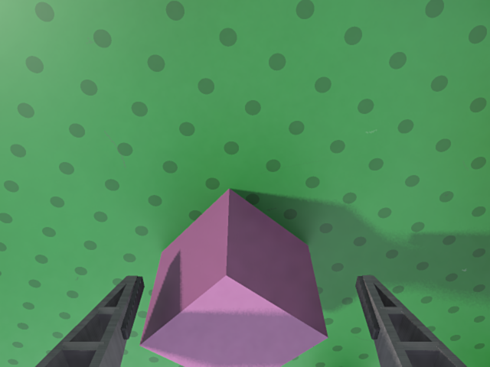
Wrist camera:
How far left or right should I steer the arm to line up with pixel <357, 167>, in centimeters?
Roughly 3.6 cm right for pixel <357, 167>.
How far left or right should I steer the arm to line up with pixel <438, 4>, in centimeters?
Roughly 4.9 cm right for pixel <438, 4>.
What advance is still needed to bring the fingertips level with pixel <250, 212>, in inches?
0.8 in or so.
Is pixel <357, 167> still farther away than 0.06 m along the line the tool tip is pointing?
No.
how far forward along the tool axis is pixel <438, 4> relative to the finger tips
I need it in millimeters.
Roughly 25 mm.
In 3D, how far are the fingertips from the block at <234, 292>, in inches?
Looks like 0.8 in.
